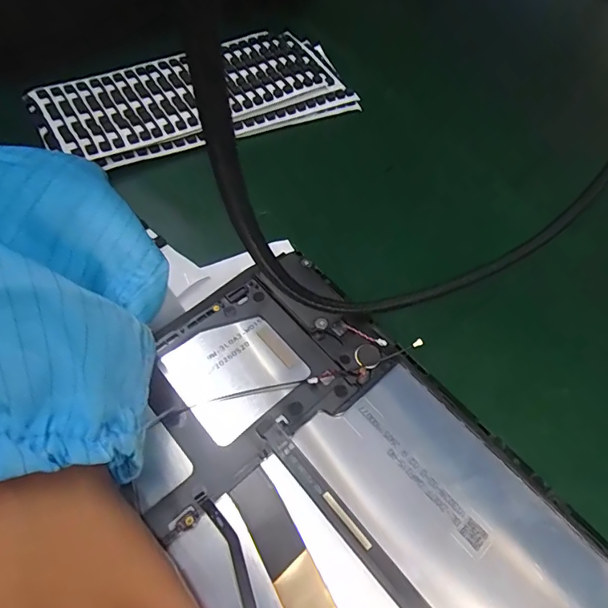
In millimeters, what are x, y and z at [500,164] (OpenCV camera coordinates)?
(309, -219, 684)

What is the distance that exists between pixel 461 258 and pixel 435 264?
5.1 cm

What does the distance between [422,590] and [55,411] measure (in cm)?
11.6

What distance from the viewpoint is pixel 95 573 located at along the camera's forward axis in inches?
4.24

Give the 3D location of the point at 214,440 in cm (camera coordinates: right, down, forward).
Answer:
(-3.0, 4.6, 15.8)

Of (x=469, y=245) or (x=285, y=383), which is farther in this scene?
(x=469, y=245)

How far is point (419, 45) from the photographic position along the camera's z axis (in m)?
0.492

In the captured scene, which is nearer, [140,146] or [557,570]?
[557,570]

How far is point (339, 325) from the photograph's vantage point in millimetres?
180

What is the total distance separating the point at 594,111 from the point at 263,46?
615mm

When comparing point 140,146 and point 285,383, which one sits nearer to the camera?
point 285,383

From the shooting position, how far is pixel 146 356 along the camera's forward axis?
0.143 meters

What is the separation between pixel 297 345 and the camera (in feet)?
0.581

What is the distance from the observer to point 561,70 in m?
0.611

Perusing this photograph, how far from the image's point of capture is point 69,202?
16.0 cm

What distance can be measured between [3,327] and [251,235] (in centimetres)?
6.4

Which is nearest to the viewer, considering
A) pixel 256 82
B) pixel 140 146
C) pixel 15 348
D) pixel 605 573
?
pixel 15 348

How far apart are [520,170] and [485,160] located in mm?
75

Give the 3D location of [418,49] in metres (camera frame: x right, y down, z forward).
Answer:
(0.129, -0.286, 0.493)

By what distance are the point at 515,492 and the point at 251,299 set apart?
0.393 ft

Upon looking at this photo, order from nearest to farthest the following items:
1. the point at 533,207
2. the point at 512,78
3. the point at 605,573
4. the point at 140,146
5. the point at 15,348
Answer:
the point at 15,348 < the point at 605,573 < the point at 140,146 < the point at 512,78 < the point at 533,207

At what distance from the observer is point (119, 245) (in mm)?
168

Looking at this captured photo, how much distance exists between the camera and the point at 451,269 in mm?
759
